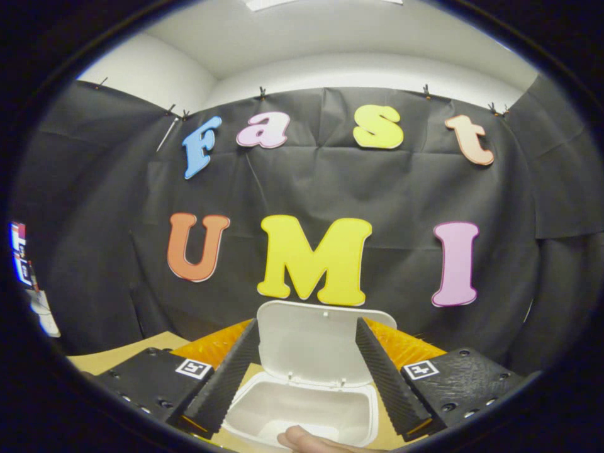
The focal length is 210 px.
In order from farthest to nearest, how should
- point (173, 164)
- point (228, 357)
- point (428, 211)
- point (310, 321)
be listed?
point (173, 164) → point (428, 211) → point (310, 321) → point (228, 357)

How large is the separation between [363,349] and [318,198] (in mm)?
550

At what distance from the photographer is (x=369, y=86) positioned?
0.677m

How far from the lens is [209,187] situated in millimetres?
740

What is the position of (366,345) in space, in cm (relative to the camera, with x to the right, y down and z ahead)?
(4.5, 9.6, 11.5)

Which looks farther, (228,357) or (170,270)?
(170,270)

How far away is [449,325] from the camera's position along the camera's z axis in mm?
431

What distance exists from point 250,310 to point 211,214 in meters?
0.421

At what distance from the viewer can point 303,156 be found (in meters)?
0.671

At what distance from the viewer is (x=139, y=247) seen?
0.732 m

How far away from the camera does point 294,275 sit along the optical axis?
0.600 metres

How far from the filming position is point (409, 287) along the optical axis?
49.9cm

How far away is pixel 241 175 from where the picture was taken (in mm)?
717

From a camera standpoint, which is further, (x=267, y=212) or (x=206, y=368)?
(x=267, y=212)

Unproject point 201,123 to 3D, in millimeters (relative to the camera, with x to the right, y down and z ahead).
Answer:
(-554, -640, 845)

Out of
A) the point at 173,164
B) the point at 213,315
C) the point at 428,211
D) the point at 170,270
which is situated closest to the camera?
the point at 428,211

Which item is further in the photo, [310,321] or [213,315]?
[213,315]

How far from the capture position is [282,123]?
72.4 centimetres

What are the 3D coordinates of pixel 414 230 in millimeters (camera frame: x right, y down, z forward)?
(335, 11, 532)

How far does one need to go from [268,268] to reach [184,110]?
1271 millimetres

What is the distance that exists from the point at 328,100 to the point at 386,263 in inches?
30.09

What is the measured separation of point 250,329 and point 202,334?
2.406 feet

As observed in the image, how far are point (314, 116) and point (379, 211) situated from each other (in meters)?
0.510
